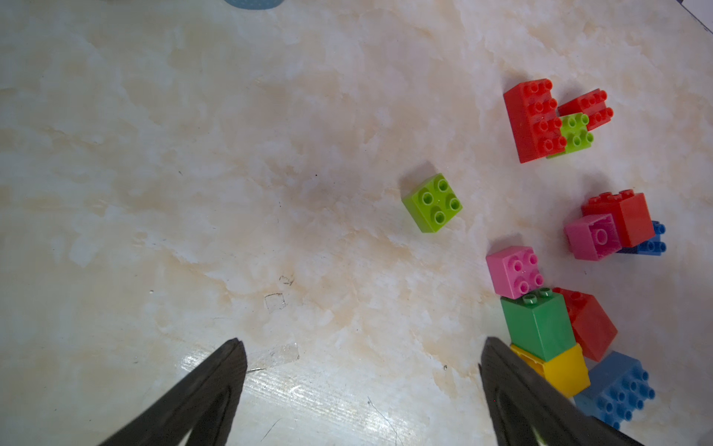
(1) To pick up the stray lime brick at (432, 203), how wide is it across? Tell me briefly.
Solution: Close to 3.4 cm.
